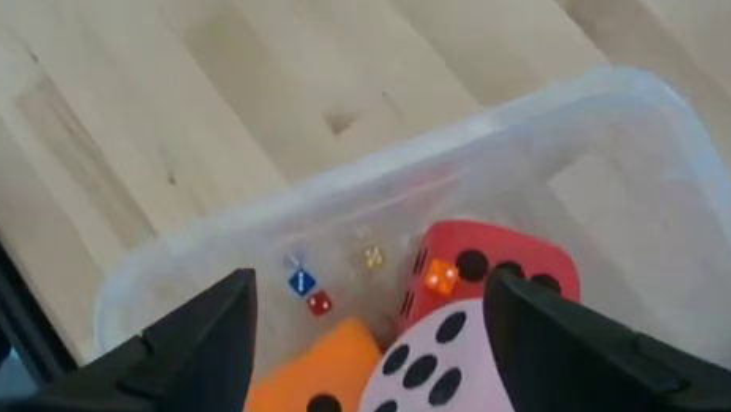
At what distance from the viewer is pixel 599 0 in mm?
382

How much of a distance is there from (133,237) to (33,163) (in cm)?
9.5

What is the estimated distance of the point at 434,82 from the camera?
371mm

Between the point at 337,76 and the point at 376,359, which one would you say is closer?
the point at 376,359

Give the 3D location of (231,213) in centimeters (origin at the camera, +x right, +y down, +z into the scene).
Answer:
(-9.4, 0.5, 35.4)

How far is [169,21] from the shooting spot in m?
0.373

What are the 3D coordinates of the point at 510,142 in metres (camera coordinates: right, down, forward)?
(0.101, -0.044, 0.366)

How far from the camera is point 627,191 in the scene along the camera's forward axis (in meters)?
0.363

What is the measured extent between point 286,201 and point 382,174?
70mm

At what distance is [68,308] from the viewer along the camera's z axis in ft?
1.127

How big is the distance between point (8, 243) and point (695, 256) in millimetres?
476

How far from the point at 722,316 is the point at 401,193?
22.5 cm

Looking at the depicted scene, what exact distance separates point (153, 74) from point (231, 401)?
1.106 ft

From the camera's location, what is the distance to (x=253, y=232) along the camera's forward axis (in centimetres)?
35.3

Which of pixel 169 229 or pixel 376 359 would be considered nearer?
pixel 376 359

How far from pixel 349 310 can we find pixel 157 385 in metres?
0.292

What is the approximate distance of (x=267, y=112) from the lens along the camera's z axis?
0.365m

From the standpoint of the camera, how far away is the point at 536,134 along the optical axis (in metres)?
0.367

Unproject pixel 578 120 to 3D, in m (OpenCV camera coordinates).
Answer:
(0.148, -0.060, 0.369)

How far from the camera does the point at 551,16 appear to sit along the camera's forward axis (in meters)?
0.380
